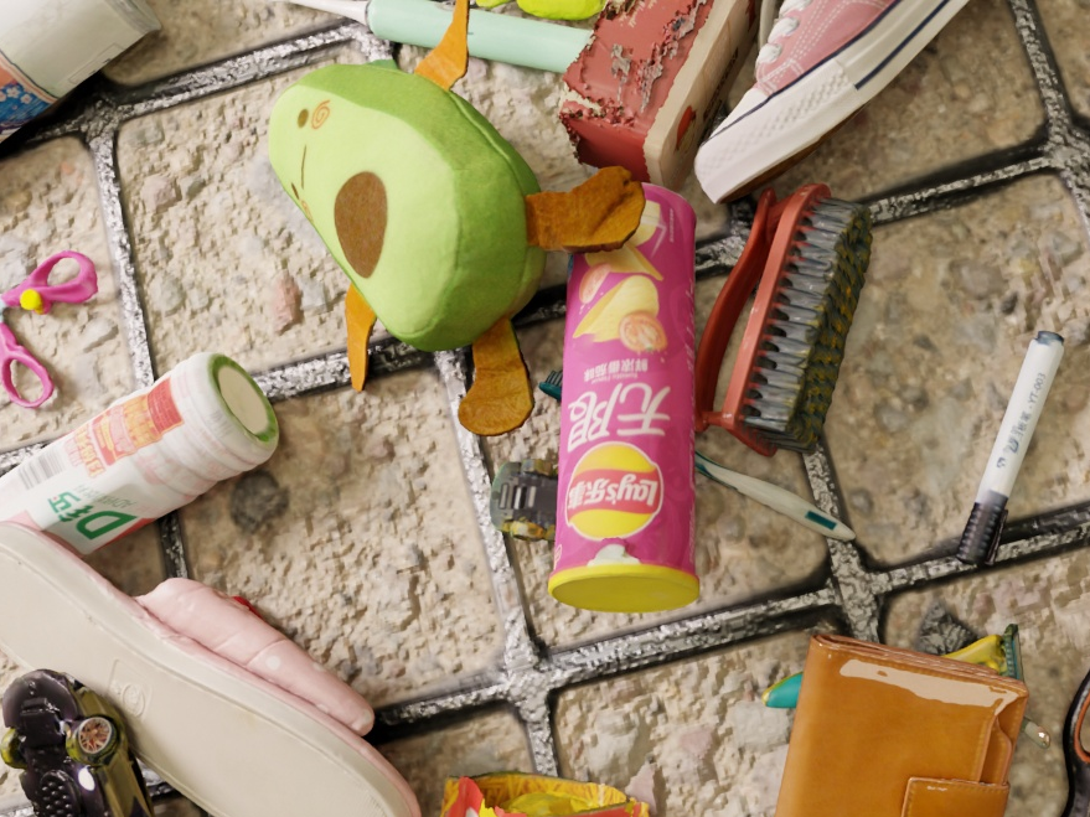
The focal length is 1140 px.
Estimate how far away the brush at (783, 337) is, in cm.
59.9
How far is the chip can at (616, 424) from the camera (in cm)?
57.2
